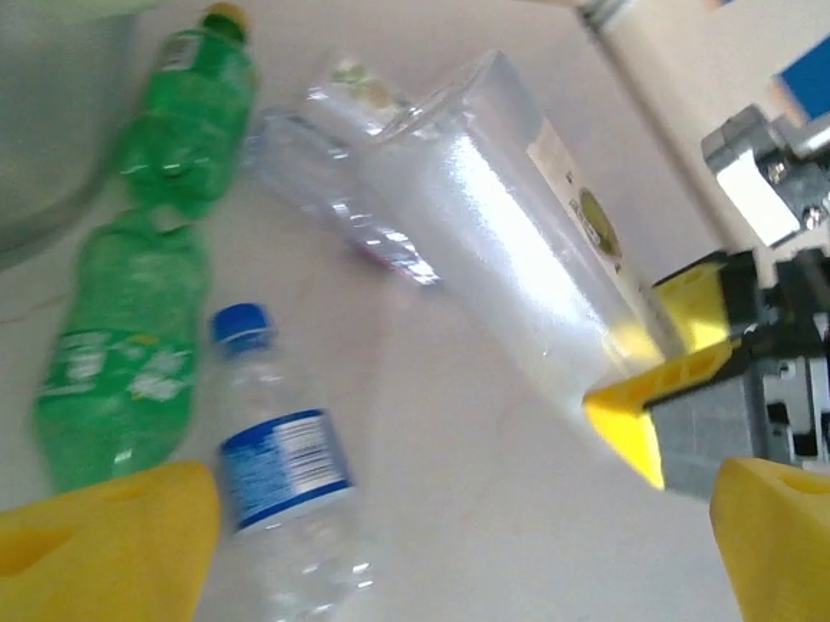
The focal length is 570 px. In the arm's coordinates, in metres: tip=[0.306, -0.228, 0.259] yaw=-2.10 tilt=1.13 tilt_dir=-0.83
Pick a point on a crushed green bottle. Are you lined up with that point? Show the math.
Crushed green bottle: pixel (177, 151)
Going straight down, the gripper lands at: (201, 597)
Error right in the image ≈ -0.072 m
Error up in the image ≈ 0.206 m
Image right, in the arm's axes = (cos(yaw), sin(yaw)) = (cos(-2.10), sin(-2.10)) = (-0.505, -0.863)
Image up, in the arm's axes = (-sin(yaw), cos(yaw)) = (0.863, -0.505)
Move = error right * image right + error up * image up = -0.072 * (-0.505, -0.863) + 0.206 * (0.863, -0.505) = (0.214, -0.042) m
Target = tip + move = (0.306, -0.228) + (0.214, -0.042) = (0.520, -0.270) m
Distance to move = sqrt(0.214^2 + (-0.042)^2) = 0.218 m
Lined up (within 0.02 m)? 0.218 >= 0.02, so no
